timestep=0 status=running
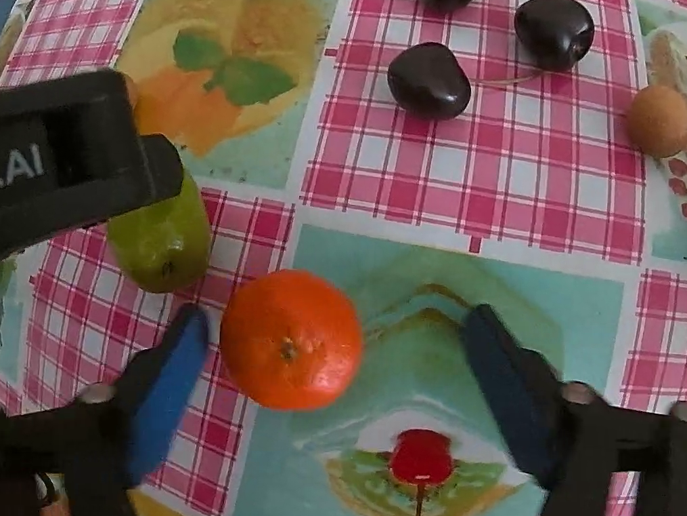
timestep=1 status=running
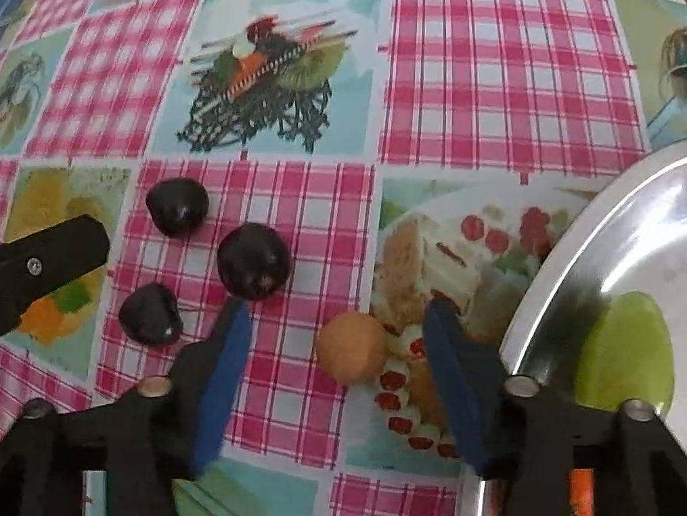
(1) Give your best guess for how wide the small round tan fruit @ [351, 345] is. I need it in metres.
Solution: Around 0.025 metres, I'd say.
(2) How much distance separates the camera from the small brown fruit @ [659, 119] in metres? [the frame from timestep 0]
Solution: Close to 0.103 metres.
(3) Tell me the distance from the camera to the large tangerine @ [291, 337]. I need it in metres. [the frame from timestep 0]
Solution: It's roughly 0.100 metres from the lens.
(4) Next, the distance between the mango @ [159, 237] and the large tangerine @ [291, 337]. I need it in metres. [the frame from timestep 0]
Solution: 0.051 metres
